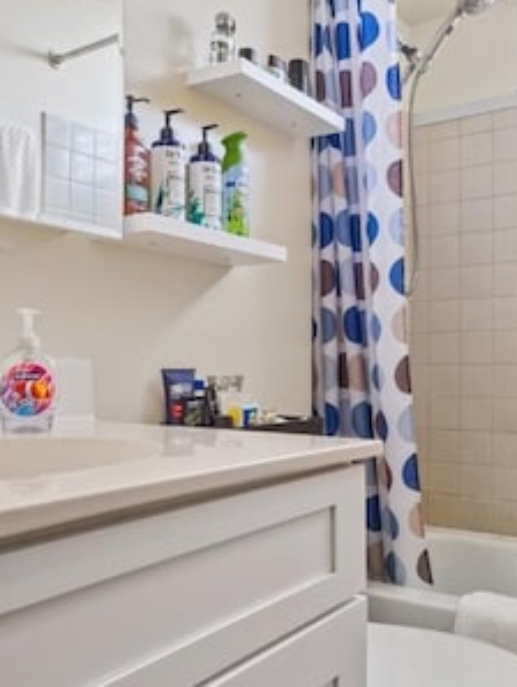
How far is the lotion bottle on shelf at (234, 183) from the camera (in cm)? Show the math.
Edge pixels: (234, 131), (236, 235)
Real size ≈ 23.8 cm
Size in the image = √((236 − 234)² + (235 − 131)²) = 104 px
Focal length ≈ 710 px
Depth = focal length × real size ÷ size in the image = 710 × 23.8 ÷ 104 = 162.5 cm
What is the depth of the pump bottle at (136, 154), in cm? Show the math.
Edge pixels: (137, 97), (136, 214)
Real size ≈ 23.3 cm
Size in the image = √((137 − 136)² + (214 − 97)²) = 117 px
Depth = focal length × real size ÷ size in the image = 710 × 23.3 ÷ 117 = 141.4 cm
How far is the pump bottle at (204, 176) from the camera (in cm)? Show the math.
Edge pixels: (204, 124), (204, 227)
Real size ≈ 21.8 cm
Size in the image = 227 − 124 = 103 px
Depth = focal length × real size ÷ size in the image = 710 × 21.8 ÷ 103 = 150.3 cm
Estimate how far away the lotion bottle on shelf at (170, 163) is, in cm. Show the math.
Edge pixels: (168, 108), (168, 217)
Real size ≈ 22.4 cm
Size in the image = 217 − 108 = 109 px
Depth = focal length × real size ÷ size in the image = 710 × 22.4 ÷ 109 = 145.9 cm
